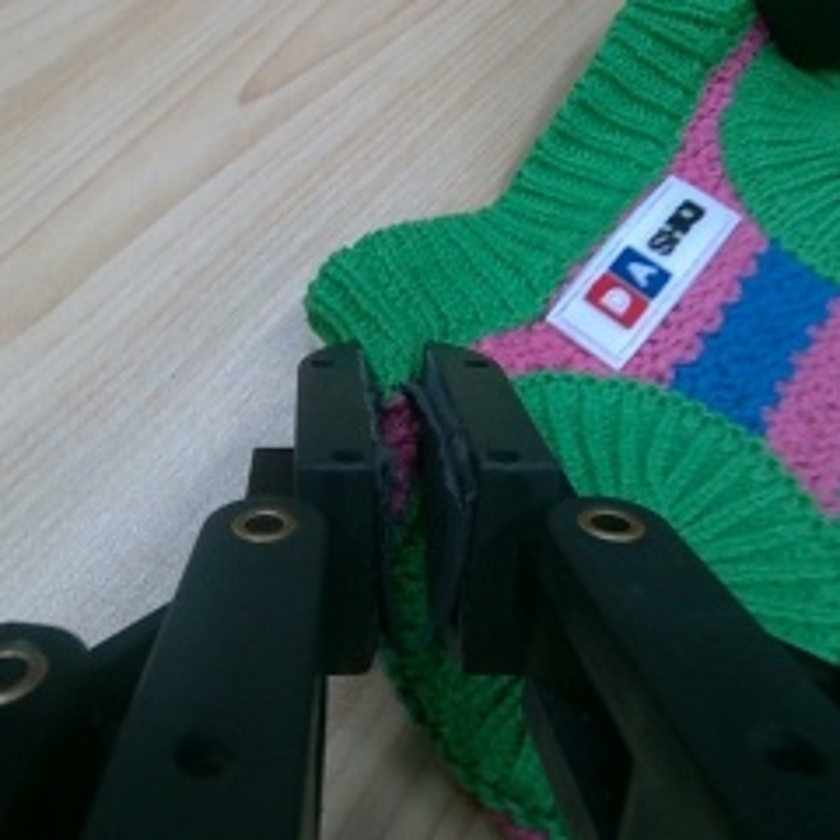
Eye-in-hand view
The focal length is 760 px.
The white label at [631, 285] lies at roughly 11 centimeters from the camera.
